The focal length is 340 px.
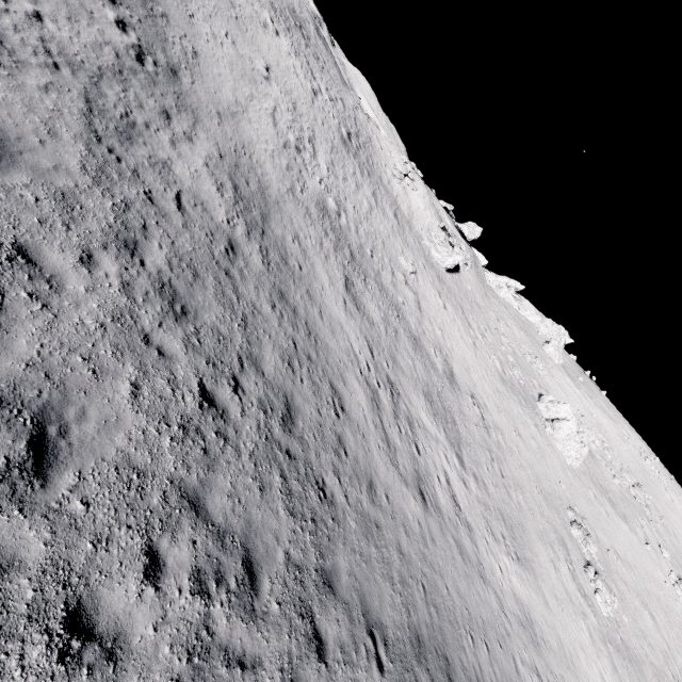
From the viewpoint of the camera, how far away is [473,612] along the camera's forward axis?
13.1 metres

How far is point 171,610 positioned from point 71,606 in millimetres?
1393

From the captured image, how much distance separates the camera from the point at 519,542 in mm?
19469

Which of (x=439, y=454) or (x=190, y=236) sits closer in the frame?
(x=190, y=236)

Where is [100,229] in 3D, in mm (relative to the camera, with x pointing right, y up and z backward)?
(-5304, 2458, -7527)

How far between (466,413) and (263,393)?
17769 millimetres

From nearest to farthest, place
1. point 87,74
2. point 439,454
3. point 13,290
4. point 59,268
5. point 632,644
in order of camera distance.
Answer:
1. point 13,290
2. point 59,268
3. point 87,74
4. point 439,454
5. point 632,644

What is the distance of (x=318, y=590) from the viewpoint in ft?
25.1

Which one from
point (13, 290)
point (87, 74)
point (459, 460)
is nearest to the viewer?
point (13, 290)

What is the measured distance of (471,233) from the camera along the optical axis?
54531 millimetres

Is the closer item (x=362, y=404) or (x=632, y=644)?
(x=362, y=404)

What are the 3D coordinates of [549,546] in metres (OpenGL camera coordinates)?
(13.25, -13.05, -21.69)

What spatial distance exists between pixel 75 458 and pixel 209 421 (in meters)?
2.58

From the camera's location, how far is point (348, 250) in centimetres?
2181

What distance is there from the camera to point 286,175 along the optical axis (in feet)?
61.0

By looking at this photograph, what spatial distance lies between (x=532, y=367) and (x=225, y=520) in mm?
43288

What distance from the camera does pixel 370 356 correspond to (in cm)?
1723

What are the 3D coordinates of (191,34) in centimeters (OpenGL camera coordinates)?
(-682, 1396, -1554)

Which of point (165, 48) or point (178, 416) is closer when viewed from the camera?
point (178, 416)

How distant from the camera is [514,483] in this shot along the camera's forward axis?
899 inches

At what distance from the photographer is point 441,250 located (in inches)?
1517

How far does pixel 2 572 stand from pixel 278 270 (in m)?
11.2

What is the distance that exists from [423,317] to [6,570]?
83.3 ft
